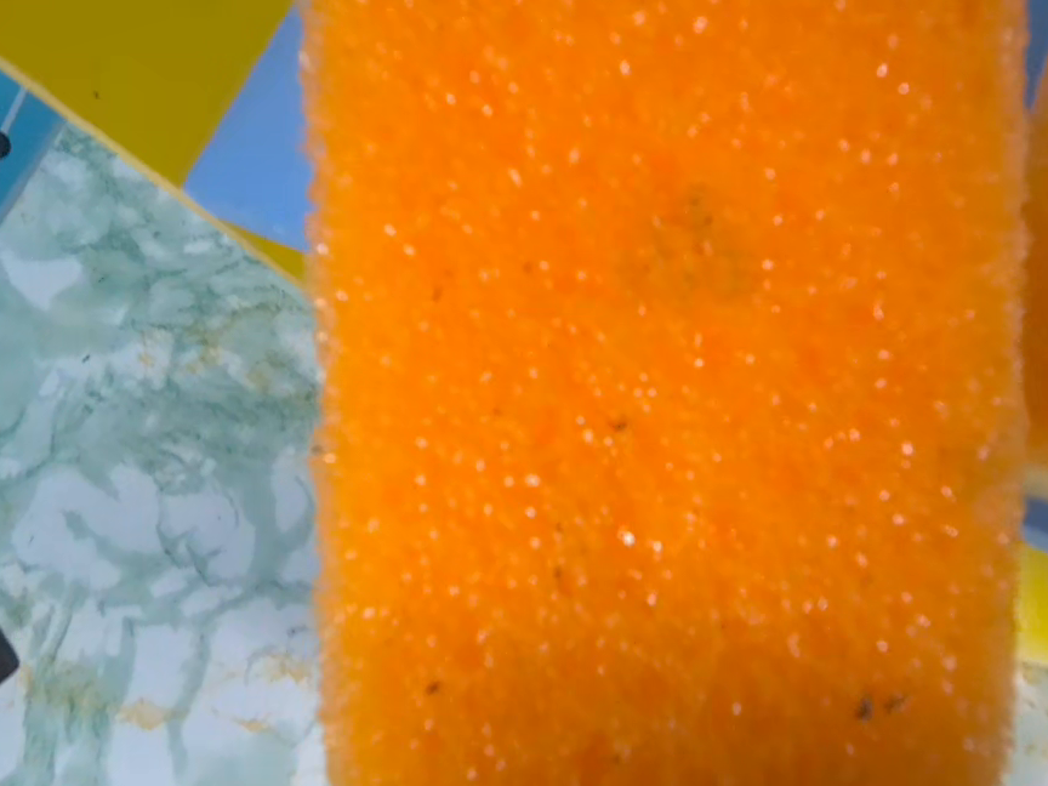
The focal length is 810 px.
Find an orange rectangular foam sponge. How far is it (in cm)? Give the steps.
Location: (664, 78)
Endpoints: (318, 491), (1019, 489)
Span in pixels = √((1019 - 318)² + (491 - 489)²) = 701 px
True span ≈ 6.4 cm
Distance from the camera = focal length · true span / span in pixels = 810 · 6.4 / 701 = 7.4 cm
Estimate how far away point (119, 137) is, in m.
0.210
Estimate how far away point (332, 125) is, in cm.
7.4
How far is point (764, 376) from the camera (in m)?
0.073
